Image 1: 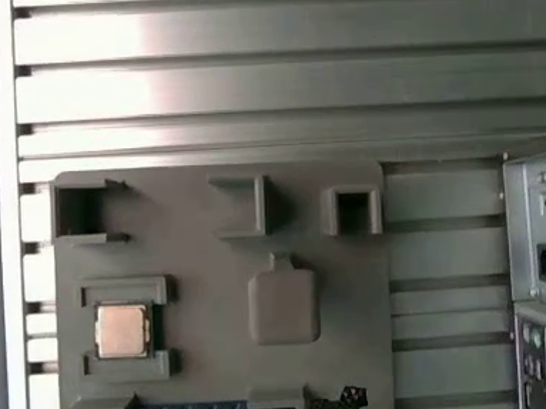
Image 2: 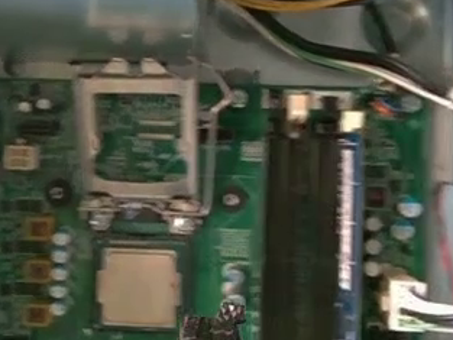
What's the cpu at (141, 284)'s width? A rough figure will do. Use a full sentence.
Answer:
The cpu at (141, 284) has a width of 35 millimeters.
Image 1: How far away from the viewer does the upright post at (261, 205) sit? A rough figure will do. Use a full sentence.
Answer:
The camera depth at the upright post at (261, 205) is 336 millimeters.
